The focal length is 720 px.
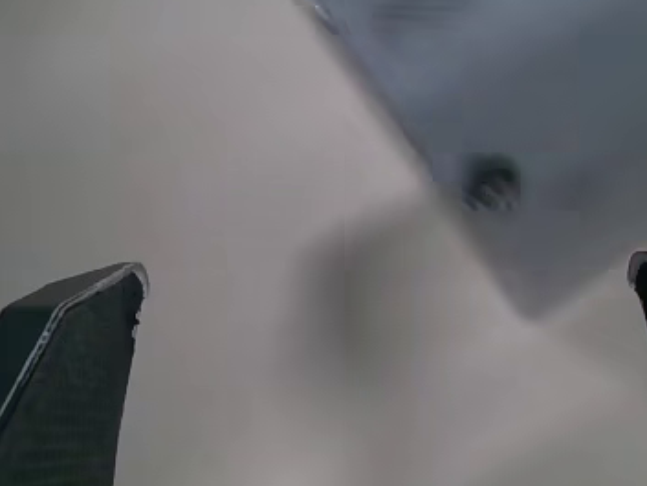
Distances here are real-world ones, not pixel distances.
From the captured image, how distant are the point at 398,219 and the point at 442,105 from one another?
74mm

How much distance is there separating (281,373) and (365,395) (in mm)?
20

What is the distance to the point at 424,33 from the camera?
89 millimetres

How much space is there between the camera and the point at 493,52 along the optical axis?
0.09 meters

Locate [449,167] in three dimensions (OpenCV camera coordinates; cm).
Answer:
(1.6, -1.0, 9.2)

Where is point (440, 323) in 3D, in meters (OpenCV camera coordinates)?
(0.024, 0.016, 0.147)

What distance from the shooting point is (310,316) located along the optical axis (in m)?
0.16

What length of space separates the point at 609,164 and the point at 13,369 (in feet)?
0.27

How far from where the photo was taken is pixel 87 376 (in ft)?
0.26

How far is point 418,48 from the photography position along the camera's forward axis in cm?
8.9

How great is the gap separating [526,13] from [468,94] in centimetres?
1.2

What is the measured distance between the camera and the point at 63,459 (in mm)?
73

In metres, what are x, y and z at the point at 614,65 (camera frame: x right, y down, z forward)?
(0.037, -0.023, 0.091)

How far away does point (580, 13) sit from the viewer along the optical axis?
0.278ft

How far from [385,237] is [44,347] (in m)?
0.10

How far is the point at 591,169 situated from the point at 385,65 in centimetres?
3.7

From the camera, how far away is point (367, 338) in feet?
0.50

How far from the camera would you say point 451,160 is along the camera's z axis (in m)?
0.09
